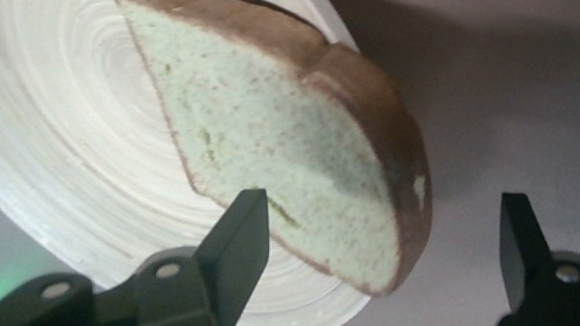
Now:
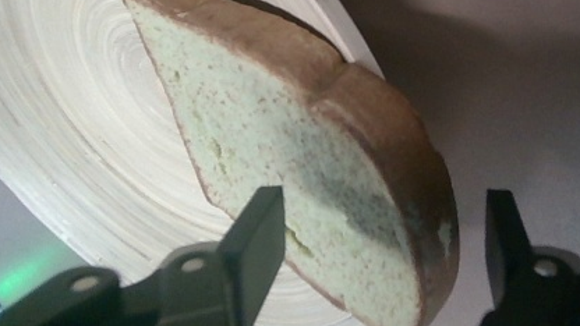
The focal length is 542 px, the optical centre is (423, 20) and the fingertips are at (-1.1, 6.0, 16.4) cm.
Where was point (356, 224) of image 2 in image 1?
[341, 186]
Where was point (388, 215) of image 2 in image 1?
[370, 171]
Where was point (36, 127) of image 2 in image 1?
[16, 133]
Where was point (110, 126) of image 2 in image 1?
[92, 127]
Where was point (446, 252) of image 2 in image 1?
[421, 204]
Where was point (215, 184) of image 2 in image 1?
[202, 172]
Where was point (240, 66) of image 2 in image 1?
[234, 50]
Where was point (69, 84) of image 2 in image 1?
[50, 88]
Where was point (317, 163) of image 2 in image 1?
[305, 133]
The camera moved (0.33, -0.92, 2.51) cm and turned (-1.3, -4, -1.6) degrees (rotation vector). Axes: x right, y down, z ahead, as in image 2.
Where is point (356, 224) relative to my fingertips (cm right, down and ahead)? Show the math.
In image 1: (341, 186)
Lens distortion: small
With the camera's turn undone = (341, 186) rotated by (1.3, 4, 1.6) degrees = (375, 170)
Parallax in y = 170 − 224 = -54 px
Pixels from centre = 170 − 20 = 150 px
Depth = (focal length × move down − pixels from centre × move ahead) / parallax = (542 × (-0.92) − 150 × 2.51) / (-54) = (-498.64 − 376.5) / (-54) = -875.14 / (-54) = 16.2 cm
Right of the camera = (x − centre x) × depth / focal length = (356 − 423) × 16.2 / 542 = -2.0 cm
Down from the camera = (y − centre y) × depth / focal length = (224 − 20) × 16.2 / 542 = 6.1 cm
Offset = (right, down, depth) − fingertips = (-2.0, 6.1, 16.2) − (-1.1, 6.0, 16.4) = (-0.9, 0.1, -0.2) cm
Between the fingers? yes
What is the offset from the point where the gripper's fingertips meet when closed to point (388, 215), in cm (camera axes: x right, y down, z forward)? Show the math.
In image 1: (370, 171)
Lens distortion: small
With the camera's turn undone = (370, 171) rotated by (1.3, 4, 1.6) degrees = (404, 156)
Parallax in y = 156 − 215 = -59 px
Pixels from centre = 156 − 20 = 136 px
Depth = (focal length × move down − pixels from centre × move ahead) / parallax = (542 × (-0.92) − 136 × 2.51) / (-59) = (-498.64 − 341.36) / (-59) = -840 / (-59) = 14.2 cm
Right of the camera = (x − centre x) × depth / focal length = (388 − 423) × 14.2 / 542 = -0.9 cm
Down from the camera = (y − centre y) × depth / focal length = (215 − 20) × 14.2 / 542 = 5.1 cm
Offset = (right, down, depth) − fingertips = (-0.9, 5.1, 14.2) − (-1.1, 6.0, 16.4) = (0.2, -0.9, -2.2) cm
Between the fingers? maybe
